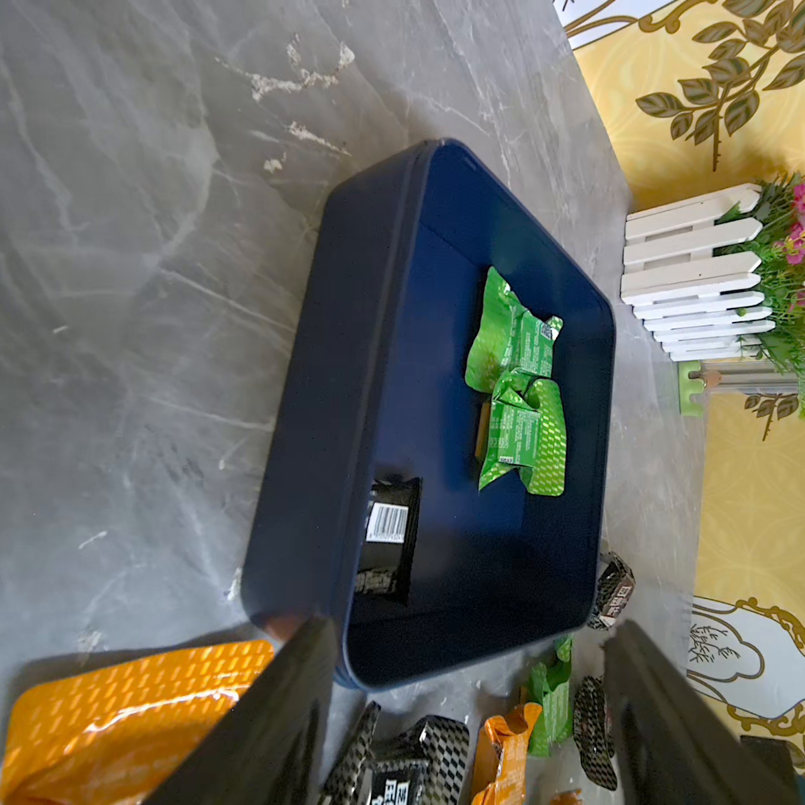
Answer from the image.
**Question:** If pixels are streamed from the bottom row upward, does the orange packet near x=103, y=730 arrive before the black packet near x=394, y=496?
**Answer:** Yes

**Question:** With y measured upward from the image's bottom edge, which of the black packet near x=394, y=496 or the orange packet near x=103, y=730 comes first when sorting by y ascending?
**Answer:** The orange packet

**Question:** To swap the places of the green packet near x=514, y=339 and the orange packet near x=103, y=730, which way in the image must the orange packet near x=103, y=730 move, right or left?
**Answer:** Right

**Question:** As the wrist camera sees it, which direction, left or right, brings the gripper toward contact with the orange packet near x=103, y=730?
**Answer:** Left

